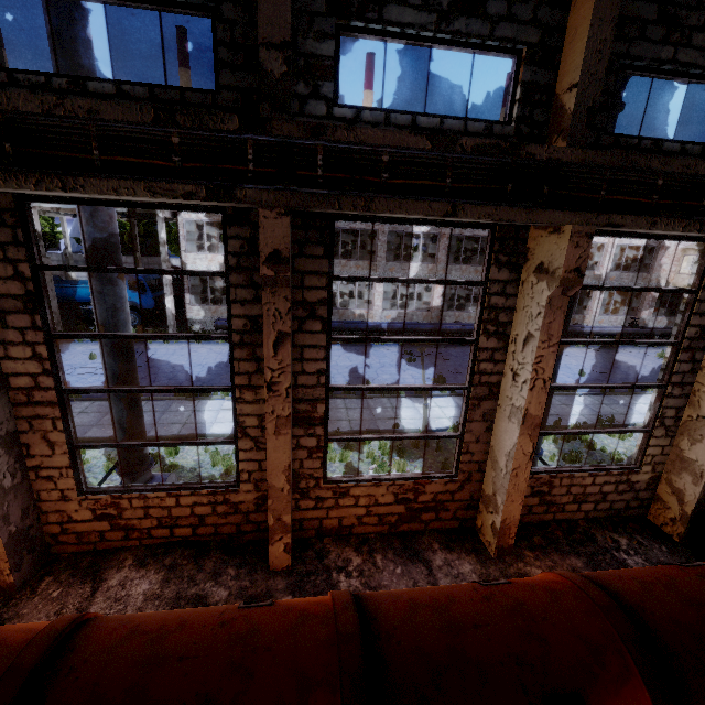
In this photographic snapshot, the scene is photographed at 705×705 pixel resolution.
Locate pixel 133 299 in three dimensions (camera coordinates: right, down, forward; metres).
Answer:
(-15.35, -3.75, 24.75)

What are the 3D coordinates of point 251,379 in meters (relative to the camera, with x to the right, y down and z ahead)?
(-1.80, 0.48, 6.29)

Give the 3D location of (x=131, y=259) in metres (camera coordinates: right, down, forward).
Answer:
(-28.59, -12.05, 45.62)

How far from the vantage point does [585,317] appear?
94.5 feet

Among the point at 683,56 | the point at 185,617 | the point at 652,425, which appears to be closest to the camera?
the point at 185,617

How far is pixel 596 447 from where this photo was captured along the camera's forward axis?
12.2m

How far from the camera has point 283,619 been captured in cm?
382

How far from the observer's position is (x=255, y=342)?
610 cm

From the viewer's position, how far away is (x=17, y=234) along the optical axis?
5164 millimetres

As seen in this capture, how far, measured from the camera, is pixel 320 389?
652 cm

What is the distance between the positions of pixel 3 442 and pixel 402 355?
18705 millimetres

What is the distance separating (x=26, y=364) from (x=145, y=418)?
26.2 ft

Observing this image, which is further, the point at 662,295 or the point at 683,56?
the point at 662,295

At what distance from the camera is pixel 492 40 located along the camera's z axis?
5.25 metres

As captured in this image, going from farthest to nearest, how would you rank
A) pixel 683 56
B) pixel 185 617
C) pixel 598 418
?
pixel 598 418
pixel 683 56
pixel 185 617

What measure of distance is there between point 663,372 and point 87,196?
1095 cm

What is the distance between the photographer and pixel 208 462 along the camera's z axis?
1064 cm

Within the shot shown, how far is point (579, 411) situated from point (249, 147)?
1655 cm

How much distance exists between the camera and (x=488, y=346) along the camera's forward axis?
673cm

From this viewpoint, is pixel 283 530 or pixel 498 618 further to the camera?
pixel 283 530

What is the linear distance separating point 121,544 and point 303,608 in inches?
197

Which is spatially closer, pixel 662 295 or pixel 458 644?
pixel 458 644

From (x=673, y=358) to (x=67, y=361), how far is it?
23.8 meters
